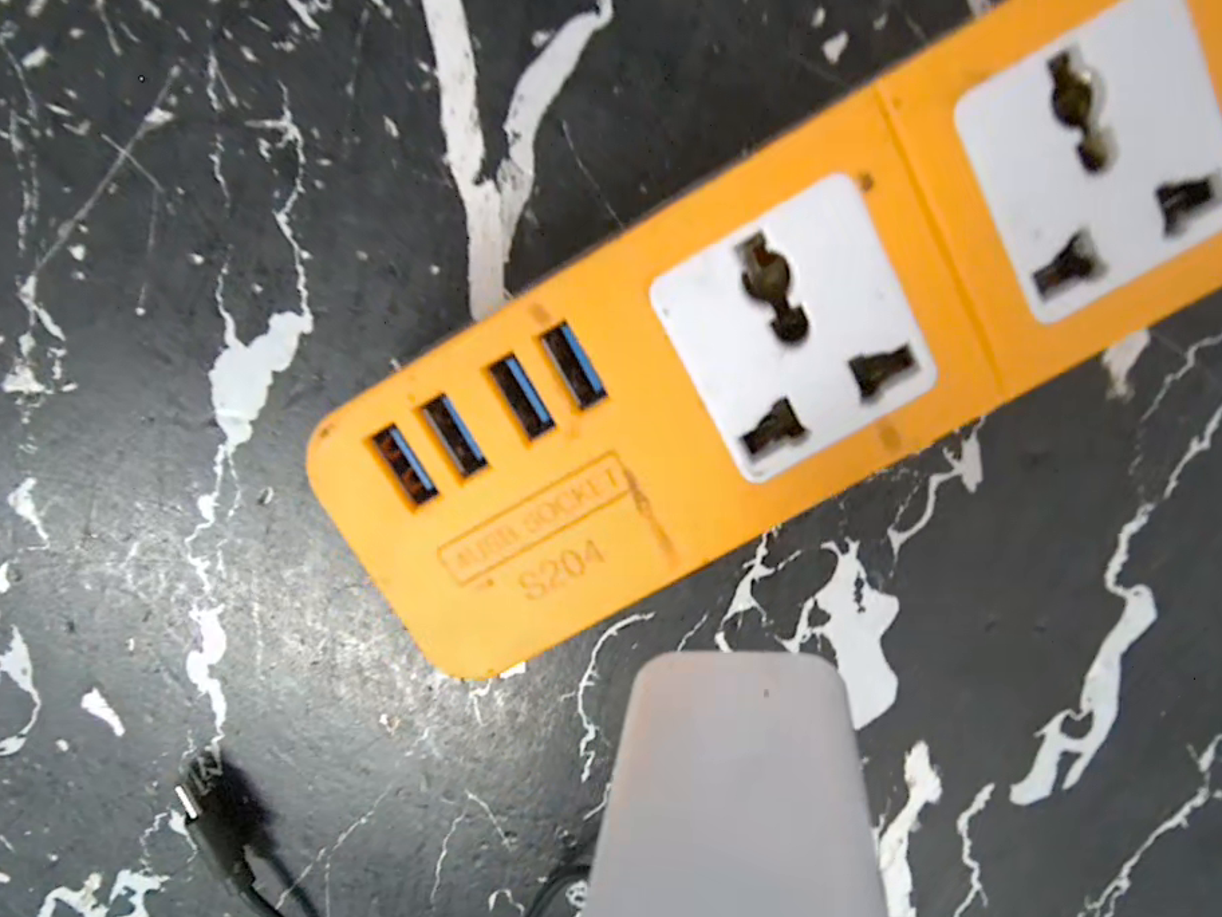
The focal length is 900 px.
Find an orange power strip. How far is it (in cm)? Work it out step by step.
Pixel: (1096, 154)
Opposite edges: (761, 148), (935, 440)
Apparent size = sqrt((935 - 761)^2 + (440 - 148)^2) = 340 px
Physical size: about 4.9 cm
Distance = focal length * physical size / apparent size = 900 * 4.9 / 340 = 13.0 cm
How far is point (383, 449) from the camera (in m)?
0.15
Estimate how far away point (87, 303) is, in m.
0.17
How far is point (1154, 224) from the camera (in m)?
0.13
